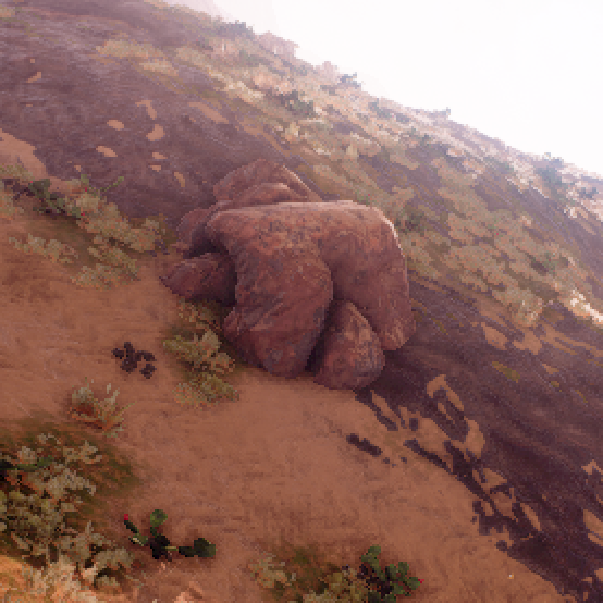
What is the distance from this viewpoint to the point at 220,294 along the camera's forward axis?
12.2 meters

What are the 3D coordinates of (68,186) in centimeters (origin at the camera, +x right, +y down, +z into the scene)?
(-412, -193, 1355)

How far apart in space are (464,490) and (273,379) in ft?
11.2

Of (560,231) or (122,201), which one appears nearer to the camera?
(122,201)

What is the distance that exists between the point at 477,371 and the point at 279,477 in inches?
217

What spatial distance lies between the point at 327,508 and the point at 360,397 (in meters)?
3.02

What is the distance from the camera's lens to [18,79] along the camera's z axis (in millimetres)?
16683

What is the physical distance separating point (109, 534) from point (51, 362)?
10.2ft

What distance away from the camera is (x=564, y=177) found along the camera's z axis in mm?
31586

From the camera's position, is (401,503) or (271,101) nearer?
(401,503)

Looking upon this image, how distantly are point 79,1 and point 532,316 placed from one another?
18.0 meters

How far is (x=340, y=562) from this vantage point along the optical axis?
7558mm

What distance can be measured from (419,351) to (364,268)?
1.87 meters

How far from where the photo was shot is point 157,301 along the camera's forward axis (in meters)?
11.4

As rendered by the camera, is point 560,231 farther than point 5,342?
Yes

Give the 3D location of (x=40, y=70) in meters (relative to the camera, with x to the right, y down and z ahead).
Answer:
(-5.68, -4.88, 17.19)

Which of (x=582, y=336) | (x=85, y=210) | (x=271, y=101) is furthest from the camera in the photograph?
(x=271, y=101)

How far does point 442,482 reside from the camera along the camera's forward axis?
10.2 m

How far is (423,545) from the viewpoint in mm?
8690

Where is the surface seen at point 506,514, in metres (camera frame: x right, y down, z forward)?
(3.15, 3.27, 10.05)

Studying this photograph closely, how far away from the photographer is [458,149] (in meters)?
23.5

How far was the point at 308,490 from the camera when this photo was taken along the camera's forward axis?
28.3 feet

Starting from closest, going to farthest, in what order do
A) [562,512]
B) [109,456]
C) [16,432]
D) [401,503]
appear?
1. [16,432]
2. [109,456]
3. [401,503]
4. [562,512]
